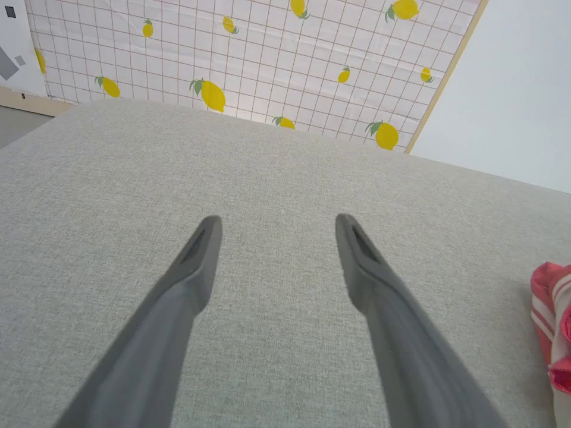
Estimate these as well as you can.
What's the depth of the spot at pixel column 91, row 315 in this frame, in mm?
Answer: 175
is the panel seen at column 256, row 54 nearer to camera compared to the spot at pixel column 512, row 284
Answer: No
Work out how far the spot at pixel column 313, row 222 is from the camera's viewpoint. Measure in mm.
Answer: 276
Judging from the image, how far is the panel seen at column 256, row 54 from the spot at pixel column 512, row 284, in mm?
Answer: 810
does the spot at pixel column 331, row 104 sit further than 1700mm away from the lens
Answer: No
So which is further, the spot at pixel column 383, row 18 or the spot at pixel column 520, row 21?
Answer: spot at pixel column 520, row 21
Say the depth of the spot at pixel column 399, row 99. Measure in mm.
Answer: 893
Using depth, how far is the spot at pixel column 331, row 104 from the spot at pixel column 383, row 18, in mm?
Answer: 260
